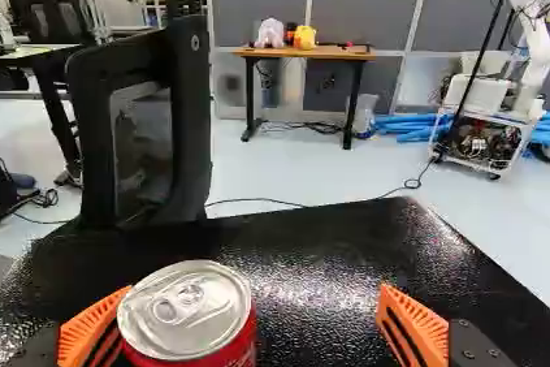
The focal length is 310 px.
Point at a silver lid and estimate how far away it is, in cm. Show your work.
Location: (183, 311)
Endpoints: (122, 336), (248, 286)
Span in the image = sqrt((248 - 122)^2 + (336 - 286)^2) = 136 px
True span ≈ 5.5 cm
Depth = focal length * true span / span in the image = 310 * 5.5 / 136 = 12.5 cm
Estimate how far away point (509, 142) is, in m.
2.085
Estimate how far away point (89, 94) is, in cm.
37.2
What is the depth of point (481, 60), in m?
2.081
